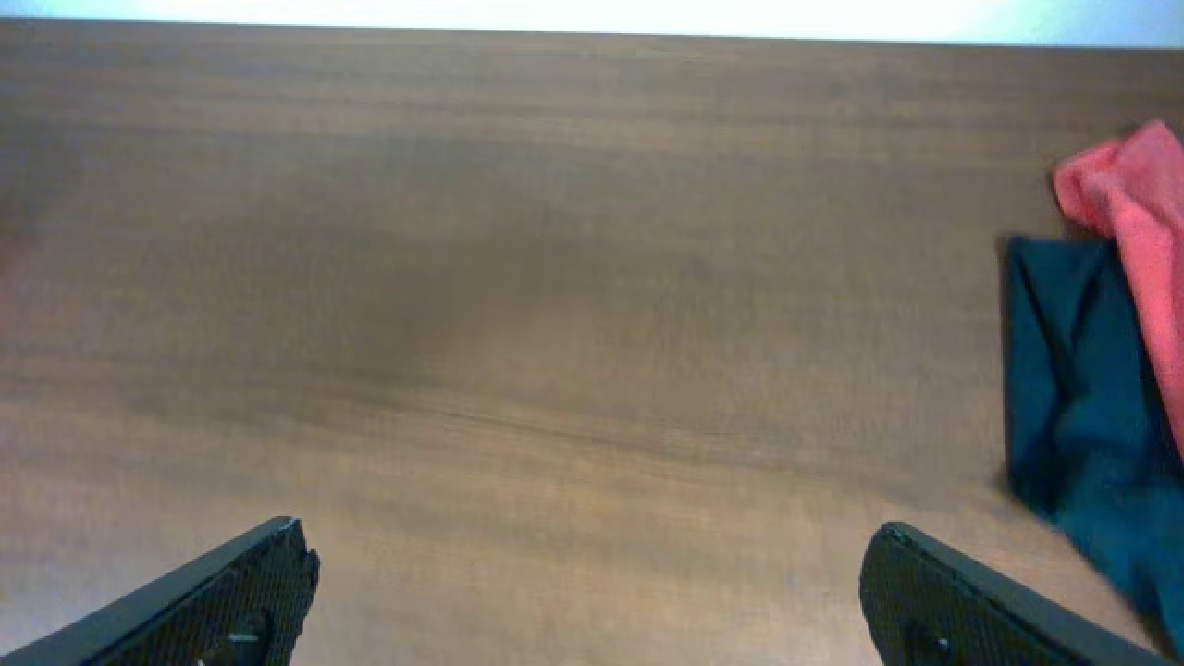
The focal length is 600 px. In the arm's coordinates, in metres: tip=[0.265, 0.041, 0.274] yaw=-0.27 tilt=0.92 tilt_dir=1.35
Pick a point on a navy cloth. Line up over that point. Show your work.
Navy cloth: pixel (1096, 474)
Spot straight below the gripper: (622, 624)
Offset right in the picture: about 0.271 m
Offset up in the picture: about 0.074 m
Picture right, in the arm's axes = (cos(yaw), sin(yaw)) = (cos(-0.27), sin(-0.27)) = (0.964, -0.267)
Picture up, in the arm's axes = (-sin(yaw), cos(yaw)) = (0.267, 0.964)
Move = offset right * picture right + offset up * picture up = 0.271 * (0.964, -0.267) + 0.074 * (0.267, 0.964) = (0.281, -0.001) m
Target = tip + move = (0.265, 0.041) + (0.281, -0.001) = (0.546, 0.040) m
Distance to move = sqrt(0.281^2 + (-0.001)^2) = 0.281 m
Lined up already (within 0.02 m)? 0.281 >= 0.02, so no
